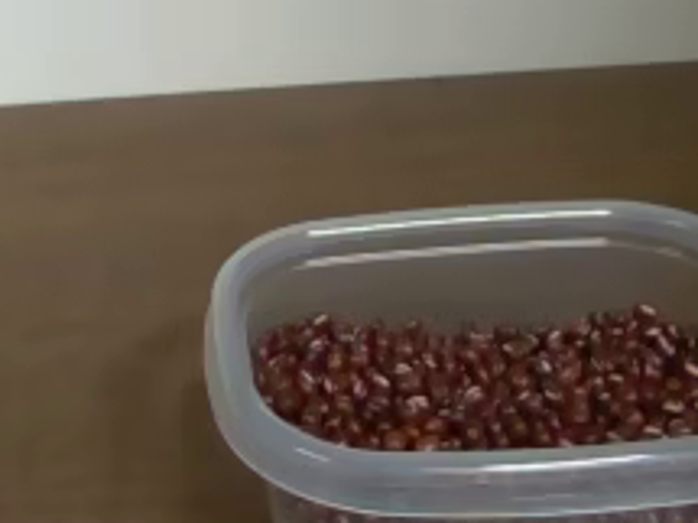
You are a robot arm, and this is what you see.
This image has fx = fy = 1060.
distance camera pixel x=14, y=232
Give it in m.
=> 0.469
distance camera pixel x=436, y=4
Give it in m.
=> 0.612
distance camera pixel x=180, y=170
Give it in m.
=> 0.524
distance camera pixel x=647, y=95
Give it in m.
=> 0.613
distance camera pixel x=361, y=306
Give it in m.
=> 0.340
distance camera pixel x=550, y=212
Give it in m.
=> 0.345
